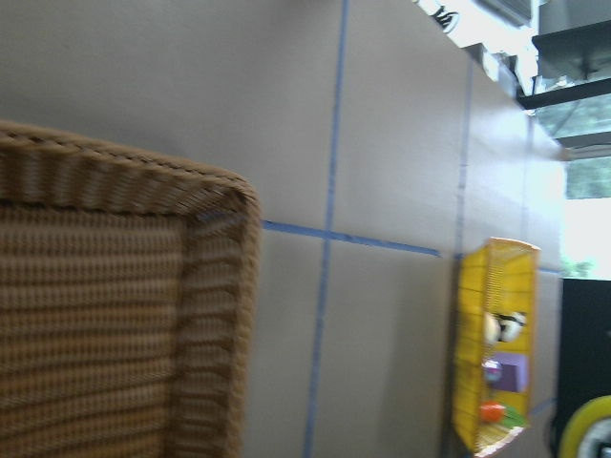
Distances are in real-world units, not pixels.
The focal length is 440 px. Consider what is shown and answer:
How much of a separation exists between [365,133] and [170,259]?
351 millimetres

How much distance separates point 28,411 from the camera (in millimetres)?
302

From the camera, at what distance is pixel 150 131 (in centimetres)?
38.0

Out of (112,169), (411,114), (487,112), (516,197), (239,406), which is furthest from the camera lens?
(516,197)

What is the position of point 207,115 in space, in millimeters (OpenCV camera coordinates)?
(-94, -111, 425)

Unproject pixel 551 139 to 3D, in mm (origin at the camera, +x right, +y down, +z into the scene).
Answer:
(743, -278, 1342)

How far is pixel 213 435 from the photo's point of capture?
362 millimetres

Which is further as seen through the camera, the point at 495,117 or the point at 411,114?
the point at 495,117

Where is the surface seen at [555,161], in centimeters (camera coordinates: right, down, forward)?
(77.1, -21.7, 137.3)

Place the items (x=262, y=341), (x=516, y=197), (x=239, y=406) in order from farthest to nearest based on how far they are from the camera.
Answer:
(x=516, y=197), (x=262, y=341), (x=239, y=406)

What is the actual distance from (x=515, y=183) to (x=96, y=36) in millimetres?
1004

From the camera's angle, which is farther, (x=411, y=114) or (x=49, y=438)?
(x=411, y=114)

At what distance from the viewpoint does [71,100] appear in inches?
13.14

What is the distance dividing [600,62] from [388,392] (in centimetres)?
108.0

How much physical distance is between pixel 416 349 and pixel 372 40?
48.4cm

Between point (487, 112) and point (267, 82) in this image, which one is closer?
point (267, 82)

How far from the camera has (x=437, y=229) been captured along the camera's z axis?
785mm

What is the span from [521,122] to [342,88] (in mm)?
751

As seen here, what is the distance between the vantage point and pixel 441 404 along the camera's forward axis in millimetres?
794

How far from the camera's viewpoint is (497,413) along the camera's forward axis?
2.879ft

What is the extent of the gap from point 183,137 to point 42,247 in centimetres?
15.4

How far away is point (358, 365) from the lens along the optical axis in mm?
605

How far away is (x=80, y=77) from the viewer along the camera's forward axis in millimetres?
339
